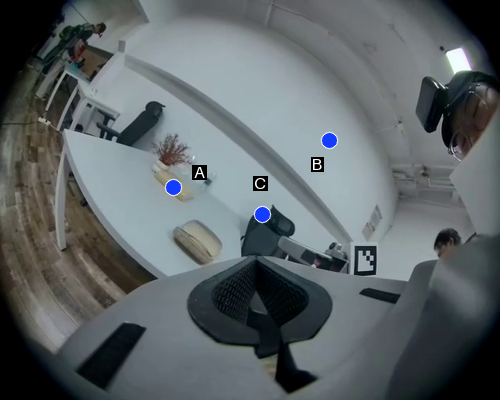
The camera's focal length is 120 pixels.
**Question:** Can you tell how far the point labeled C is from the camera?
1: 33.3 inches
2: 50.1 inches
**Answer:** 2

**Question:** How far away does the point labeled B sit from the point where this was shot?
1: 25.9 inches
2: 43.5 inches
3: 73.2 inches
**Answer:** 2

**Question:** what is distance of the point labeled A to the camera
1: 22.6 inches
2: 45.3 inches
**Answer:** 1

